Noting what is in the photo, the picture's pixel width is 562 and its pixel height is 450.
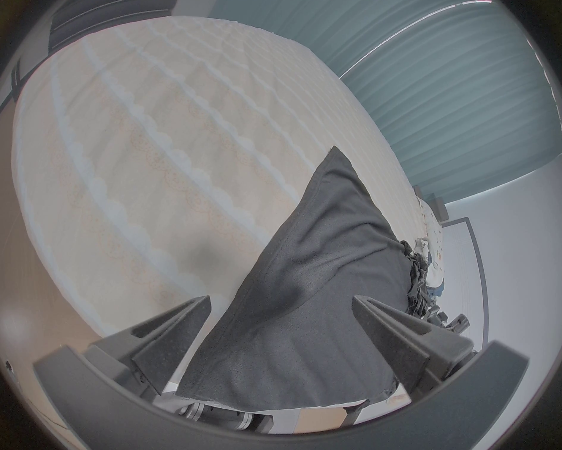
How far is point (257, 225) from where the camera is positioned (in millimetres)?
155

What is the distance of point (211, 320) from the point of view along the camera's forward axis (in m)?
0.109

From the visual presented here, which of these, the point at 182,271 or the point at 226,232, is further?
the point at 226,232

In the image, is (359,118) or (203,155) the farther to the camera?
(359,118)

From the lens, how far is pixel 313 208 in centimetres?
19.6

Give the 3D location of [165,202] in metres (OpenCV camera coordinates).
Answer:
(-0.097, -0.019, 0.110)

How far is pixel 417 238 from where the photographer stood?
668mm

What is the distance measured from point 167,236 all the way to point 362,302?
144 millimetres

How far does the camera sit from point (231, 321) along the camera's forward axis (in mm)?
111

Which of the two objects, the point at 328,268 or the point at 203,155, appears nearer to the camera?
the point at 203,155

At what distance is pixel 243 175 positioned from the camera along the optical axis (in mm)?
160

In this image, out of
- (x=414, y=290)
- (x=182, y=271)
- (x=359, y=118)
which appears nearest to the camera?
(x=182, y=271)

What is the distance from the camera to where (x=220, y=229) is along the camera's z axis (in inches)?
5.20

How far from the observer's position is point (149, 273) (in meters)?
0.091

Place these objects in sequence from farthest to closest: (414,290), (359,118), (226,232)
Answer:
(359,118) → (414,290) → (226,232)

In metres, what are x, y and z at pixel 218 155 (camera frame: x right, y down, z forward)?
(-0.066, -0.073, 0.148)

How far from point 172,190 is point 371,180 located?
46.0 centimetres

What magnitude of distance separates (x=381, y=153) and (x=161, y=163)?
2.751ft

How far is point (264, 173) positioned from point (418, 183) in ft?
6.325

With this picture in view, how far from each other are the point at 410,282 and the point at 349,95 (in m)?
0.989

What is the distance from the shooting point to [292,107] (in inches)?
10.02

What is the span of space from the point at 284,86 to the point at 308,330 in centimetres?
43.7

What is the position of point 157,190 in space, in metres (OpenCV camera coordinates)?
(-0.105, -0.029, 0.107)
